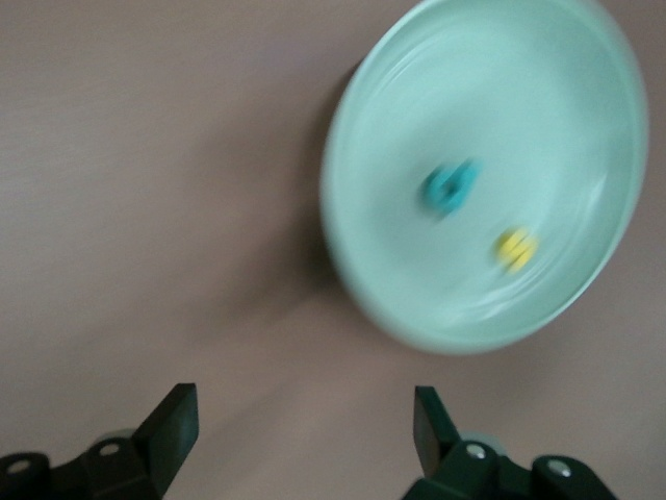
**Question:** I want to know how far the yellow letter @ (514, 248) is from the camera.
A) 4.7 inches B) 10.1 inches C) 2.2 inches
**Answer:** B

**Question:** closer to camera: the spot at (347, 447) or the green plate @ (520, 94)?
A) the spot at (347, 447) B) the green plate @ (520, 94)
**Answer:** B

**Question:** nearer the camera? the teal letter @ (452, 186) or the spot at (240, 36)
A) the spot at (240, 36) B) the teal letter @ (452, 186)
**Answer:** A

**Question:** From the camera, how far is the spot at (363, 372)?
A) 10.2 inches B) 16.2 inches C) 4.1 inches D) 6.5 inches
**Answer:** A

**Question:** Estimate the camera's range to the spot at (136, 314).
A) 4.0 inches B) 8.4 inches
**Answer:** B

